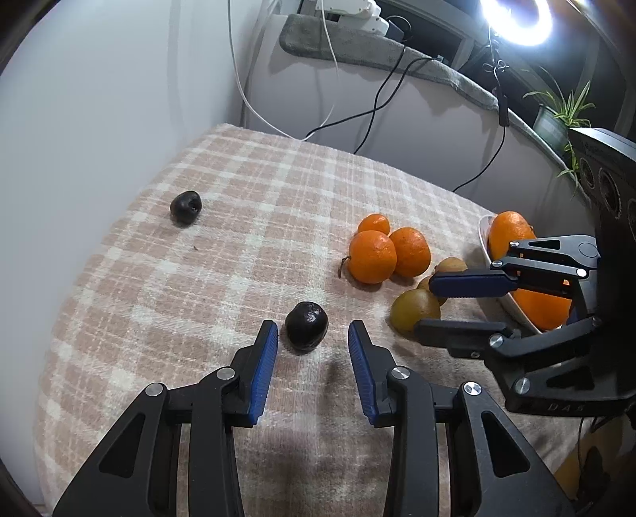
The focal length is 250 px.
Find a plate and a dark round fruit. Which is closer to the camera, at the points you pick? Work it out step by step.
Plate: at (508, 304), depth ≈ 17.3 cm
Dark round fruit: at (308, 322), depth ≈ 11.8 cm
Compare the depths: 11.8 < 17.3
Closer to the camera: dark round fruit
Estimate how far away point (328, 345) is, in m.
0.134
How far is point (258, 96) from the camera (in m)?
0.377
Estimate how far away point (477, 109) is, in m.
0.334
